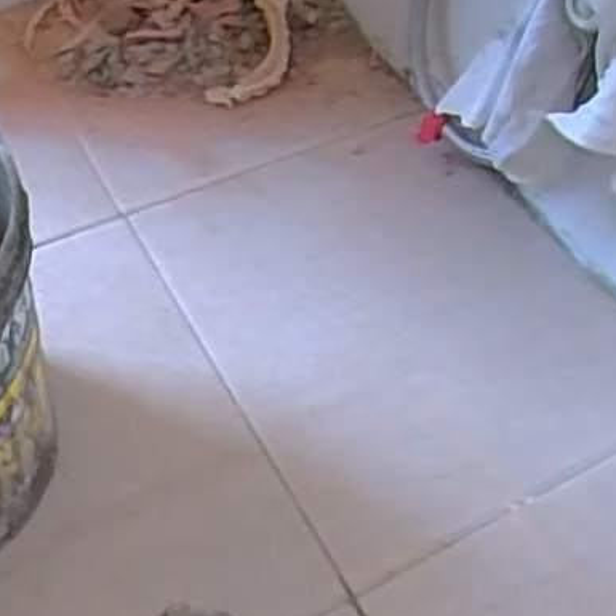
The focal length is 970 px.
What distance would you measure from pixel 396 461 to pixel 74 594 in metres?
0.197

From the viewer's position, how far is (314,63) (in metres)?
0.793

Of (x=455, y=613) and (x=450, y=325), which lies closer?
(x=455, y=613)

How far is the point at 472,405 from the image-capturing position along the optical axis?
0.613 meters

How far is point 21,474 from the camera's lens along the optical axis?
0.491 meters

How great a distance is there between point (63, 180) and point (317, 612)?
35.6 centimetres

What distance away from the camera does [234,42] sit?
78.7 centimetres

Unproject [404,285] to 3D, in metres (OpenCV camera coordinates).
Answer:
(0.066, -0.016, 0.664)

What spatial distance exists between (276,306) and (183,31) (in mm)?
269

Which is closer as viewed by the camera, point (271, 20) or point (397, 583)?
point (397, 583)

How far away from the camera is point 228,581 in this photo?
0.528 metres

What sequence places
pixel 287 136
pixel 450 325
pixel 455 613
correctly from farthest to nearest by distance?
pixel 287 136 → pixel 450 325 → pixel 455 613

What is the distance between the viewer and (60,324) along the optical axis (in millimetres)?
617

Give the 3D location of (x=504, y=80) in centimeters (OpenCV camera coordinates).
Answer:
(11.3, -13.1, 55.4)

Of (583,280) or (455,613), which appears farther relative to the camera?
(583,280)

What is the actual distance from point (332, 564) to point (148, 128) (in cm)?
36.5

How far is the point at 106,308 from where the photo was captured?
63.0 cm

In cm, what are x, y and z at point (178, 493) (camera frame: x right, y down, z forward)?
(-7.4, 10.5, 55.4)

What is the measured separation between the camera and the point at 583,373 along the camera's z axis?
2.107ft

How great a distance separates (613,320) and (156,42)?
1.339 feet

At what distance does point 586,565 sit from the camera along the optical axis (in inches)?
22.29

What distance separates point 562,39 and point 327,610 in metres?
0.335

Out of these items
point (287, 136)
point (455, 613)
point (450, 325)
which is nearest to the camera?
point (455, 613)
